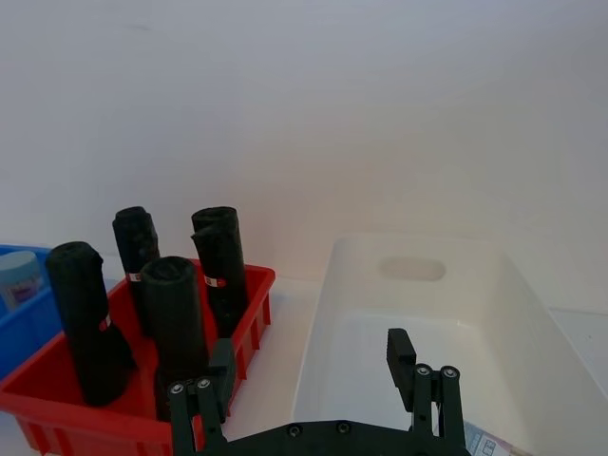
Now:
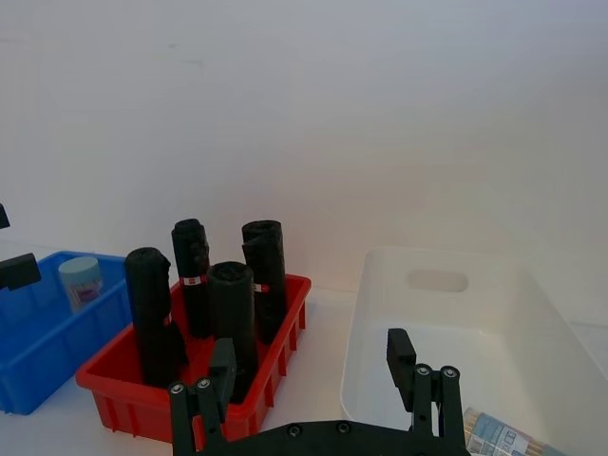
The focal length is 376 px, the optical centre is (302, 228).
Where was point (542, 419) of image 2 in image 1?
[523, 420]
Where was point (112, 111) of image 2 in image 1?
[50, 86]
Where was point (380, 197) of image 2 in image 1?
[350, 178]
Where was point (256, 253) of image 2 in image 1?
[208, 244]
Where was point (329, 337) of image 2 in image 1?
[296, 333]
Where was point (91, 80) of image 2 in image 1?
[22, 49]
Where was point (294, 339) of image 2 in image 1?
[256, 337]
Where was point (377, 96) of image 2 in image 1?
[344, 65]
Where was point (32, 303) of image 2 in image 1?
out of view
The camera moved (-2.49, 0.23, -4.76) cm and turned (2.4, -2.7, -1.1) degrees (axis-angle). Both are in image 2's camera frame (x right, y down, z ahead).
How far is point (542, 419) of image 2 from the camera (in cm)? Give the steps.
In image 1: (523, 420)
Lens distortion: small
Without the rotation = (523, 420) rotated by (-2.4, 2.7, 1.1) degrees = (549, 451)
Shift in y = 451 - 419 = 32 px
Pixels from centre = 451 - 228 = 223 px
Depth = (focal length * move down - pixels from centre * move ahead) / shift = (376 * 0.23 - 223 * (-4.76)) / 32 = (86.48 - (-1061.48)) / 32 = 1147.96 / 32 = 35.9 cm
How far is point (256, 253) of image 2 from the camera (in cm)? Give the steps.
In image 1: (208, 244)
Lens distortion: small
Without the rotation = (208, 244) rotated by (-2.4, 2.7, 1.1) degrees = (226, 258)
Shift in x = 226 - 256 = -30 px
Pixels from centre = 226 - 302 = -76 px
Depth = (focal length * move right - pixels from centre * move ahead) / shift = (376 * (-2.49) - (-76) * (-4.76)) / (-30) = (-936.24 - 361.76) / (-30) = -1298 / (-30) = 43.3 cm
